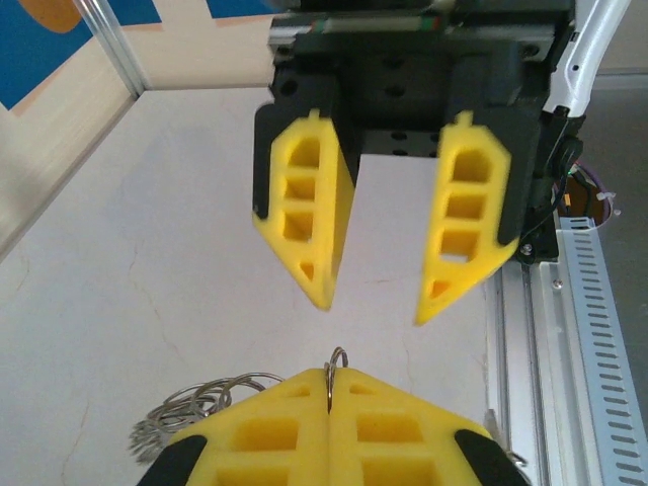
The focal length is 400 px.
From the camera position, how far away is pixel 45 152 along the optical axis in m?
0.708

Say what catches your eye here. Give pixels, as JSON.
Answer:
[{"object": "small wire ring", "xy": [334, 362]}]

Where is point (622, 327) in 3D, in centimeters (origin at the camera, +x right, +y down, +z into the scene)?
(30.3, 8.7, 40.1)

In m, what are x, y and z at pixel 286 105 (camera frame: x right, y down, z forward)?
(-0.013, -0.045, 0.130)

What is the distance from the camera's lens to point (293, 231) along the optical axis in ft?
0.452

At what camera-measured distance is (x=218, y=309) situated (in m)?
0.495

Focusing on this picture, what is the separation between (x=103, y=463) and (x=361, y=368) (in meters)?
0.281

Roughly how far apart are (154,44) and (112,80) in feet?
0.400

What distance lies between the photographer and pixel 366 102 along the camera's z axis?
144 mm

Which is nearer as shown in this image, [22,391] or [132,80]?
[22,391]

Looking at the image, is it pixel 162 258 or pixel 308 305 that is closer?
pixel 308 305

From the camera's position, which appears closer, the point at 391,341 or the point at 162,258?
the point at 391,341

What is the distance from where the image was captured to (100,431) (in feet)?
1.387

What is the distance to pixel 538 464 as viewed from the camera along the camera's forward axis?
1.124 ft

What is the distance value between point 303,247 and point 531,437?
13.52 inches

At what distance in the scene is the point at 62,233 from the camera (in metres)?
0.629

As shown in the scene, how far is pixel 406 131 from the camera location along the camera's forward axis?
158 mm

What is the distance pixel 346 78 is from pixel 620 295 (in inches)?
17.21
